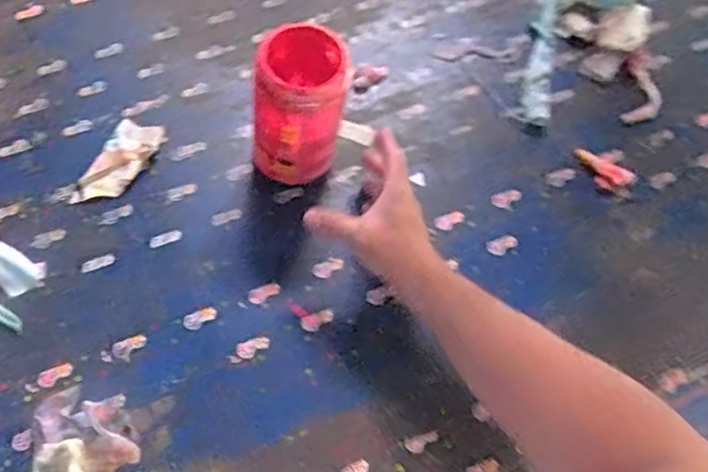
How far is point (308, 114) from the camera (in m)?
0.58
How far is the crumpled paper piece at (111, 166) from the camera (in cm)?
68.0
